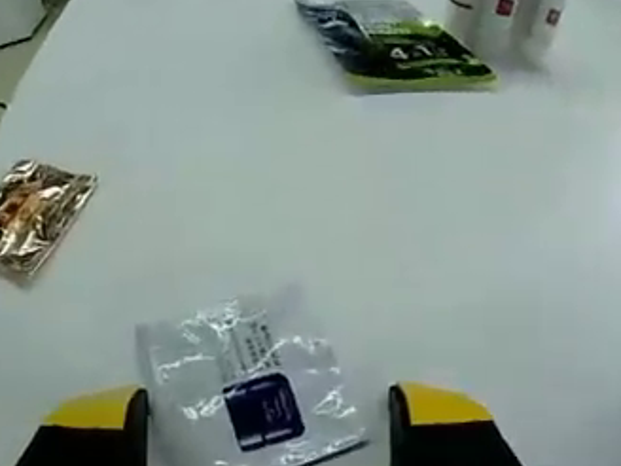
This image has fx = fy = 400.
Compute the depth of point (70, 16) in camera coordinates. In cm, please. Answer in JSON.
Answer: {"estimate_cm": 31.0}
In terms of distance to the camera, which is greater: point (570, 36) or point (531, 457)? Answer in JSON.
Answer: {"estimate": "point (570, 36)"}
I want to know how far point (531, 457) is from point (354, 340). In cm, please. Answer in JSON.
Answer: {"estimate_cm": 8.3}
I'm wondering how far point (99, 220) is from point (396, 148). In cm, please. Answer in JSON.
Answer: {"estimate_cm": 15.1}
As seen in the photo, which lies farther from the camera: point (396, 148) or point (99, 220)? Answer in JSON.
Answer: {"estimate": "point (396, 148)"}
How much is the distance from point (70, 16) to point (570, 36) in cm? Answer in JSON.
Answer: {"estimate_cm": 58.3}
